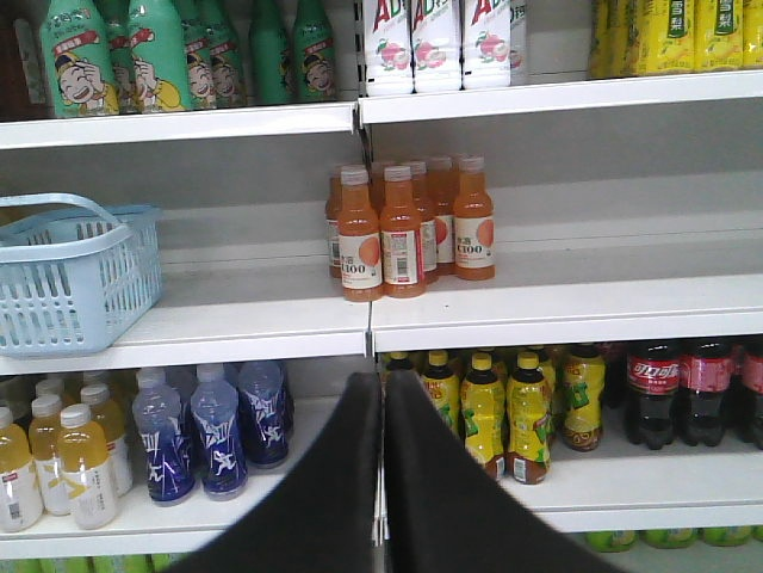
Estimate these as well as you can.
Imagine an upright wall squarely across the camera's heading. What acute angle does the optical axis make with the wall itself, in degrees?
70 degrees
